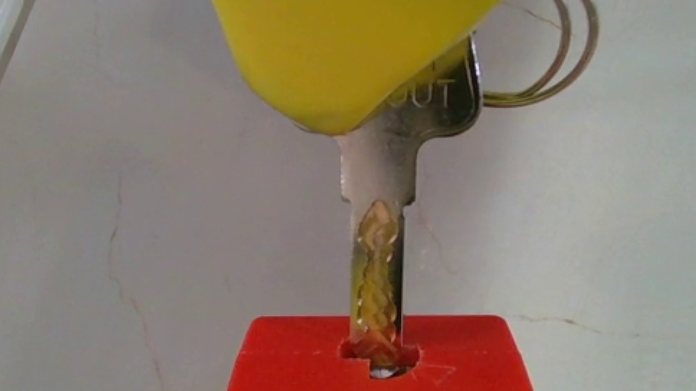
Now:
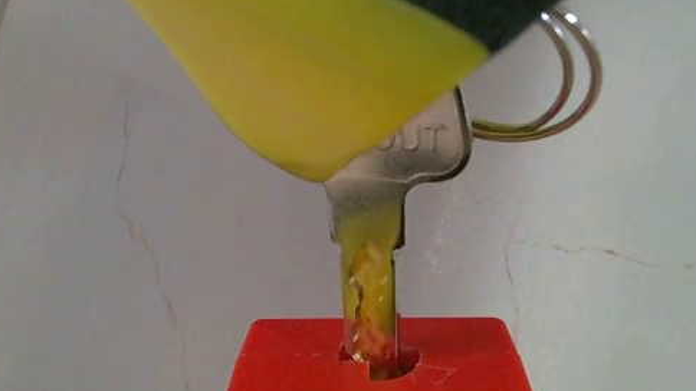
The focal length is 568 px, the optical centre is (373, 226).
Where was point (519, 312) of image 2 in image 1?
hidden
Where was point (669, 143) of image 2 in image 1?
[617, 226]
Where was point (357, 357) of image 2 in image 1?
moved
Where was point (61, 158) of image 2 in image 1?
[52, 221]
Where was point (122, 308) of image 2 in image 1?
[110, 368]
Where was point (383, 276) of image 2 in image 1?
moved
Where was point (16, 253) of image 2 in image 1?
[1, 313]
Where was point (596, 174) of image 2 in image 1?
[555, 252]
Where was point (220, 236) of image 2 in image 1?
[210, 300]
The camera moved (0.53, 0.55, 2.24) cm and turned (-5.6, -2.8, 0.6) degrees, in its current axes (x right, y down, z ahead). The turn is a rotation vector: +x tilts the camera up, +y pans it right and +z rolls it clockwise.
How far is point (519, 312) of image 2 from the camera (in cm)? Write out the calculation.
Same point in image 1: hidden, so can't triangulate
Depth by eye ~ 19.5 cm
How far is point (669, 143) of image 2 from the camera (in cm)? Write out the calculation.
Same point in image 1: (617, 226)
Lens distortion: small
Corrected for the turn = (617, 226) rotated by (5.6, 2.8, -0.6) degrees = (652, 167)
Shift in y = 167 - 143 = 24 px
Pixels from centre = 167 - 226 = -59 px
Depth = (focal length * move down - pixels from centre * move ahead) / shift = (568 * 0.55 - (-59) * 2.24) / 24 = (312.4 - (-132.16)) / 24 = 444.56 / 24 = 18.5 cm
